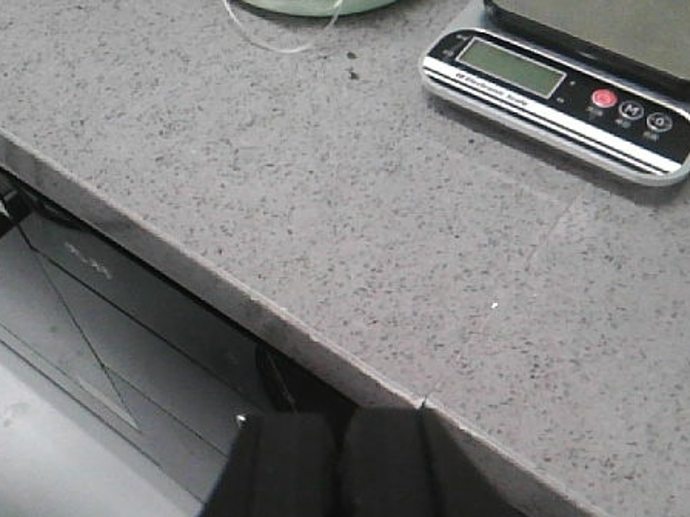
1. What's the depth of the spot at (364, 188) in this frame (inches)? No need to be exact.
15 in
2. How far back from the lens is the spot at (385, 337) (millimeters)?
336 mm
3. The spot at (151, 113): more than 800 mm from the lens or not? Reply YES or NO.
NO
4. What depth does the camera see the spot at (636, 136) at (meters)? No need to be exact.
0.38 m
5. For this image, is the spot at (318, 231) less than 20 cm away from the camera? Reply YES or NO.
NO
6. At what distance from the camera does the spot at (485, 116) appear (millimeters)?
391 mm
